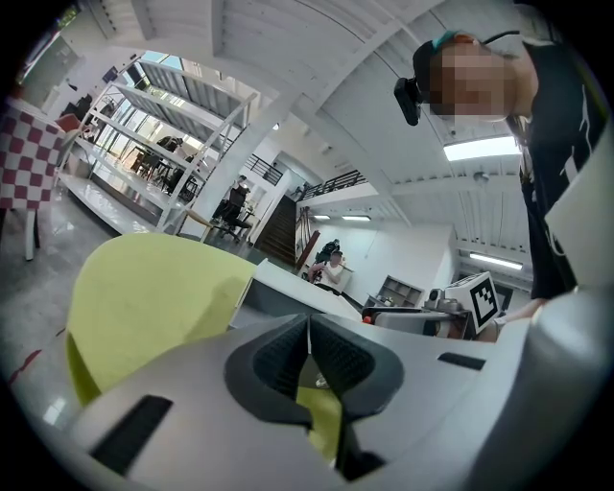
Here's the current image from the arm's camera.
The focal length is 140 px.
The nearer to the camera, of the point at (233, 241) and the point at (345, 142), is the point at (345, 142).
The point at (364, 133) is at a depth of 1.8 meters.
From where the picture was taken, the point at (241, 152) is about 1.5 meters away.
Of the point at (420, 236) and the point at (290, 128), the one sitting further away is the point at (290, 128).
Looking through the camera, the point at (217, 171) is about 1.4 meters away.
